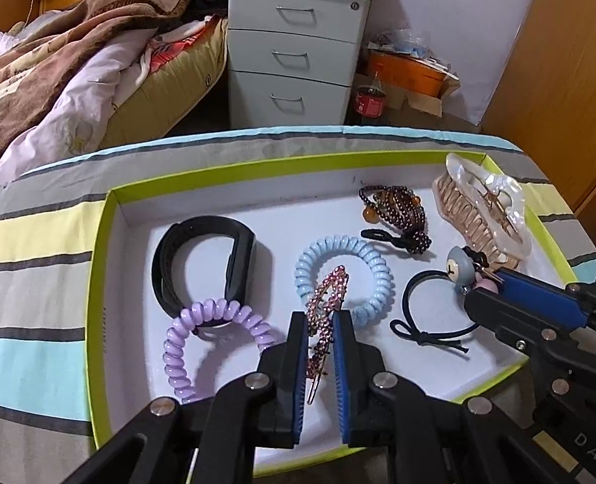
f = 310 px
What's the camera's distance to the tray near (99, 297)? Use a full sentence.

The estimated depth of the tray near (99, 297) from the camera is 4.9 inches.

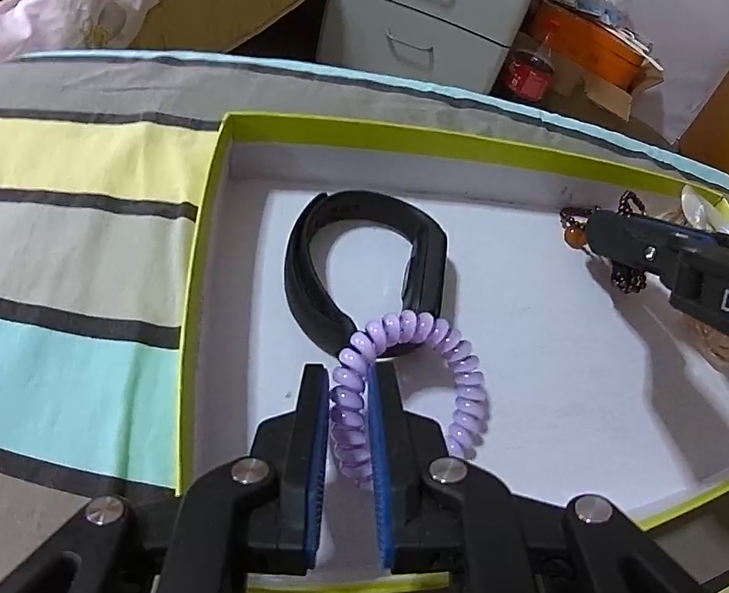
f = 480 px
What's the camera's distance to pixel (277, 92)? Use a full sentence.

The estimated depth of pixel (277, 92) from the camera is 8.5 inches.

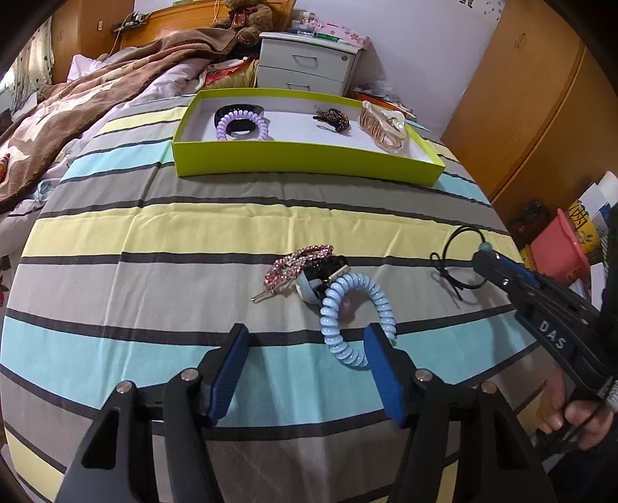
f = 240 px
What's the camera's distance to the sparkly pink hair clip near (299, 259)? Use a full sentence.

The estimated depth of the sparkly pink hair clip near (299, 259) from the camera is 5.5 inches.

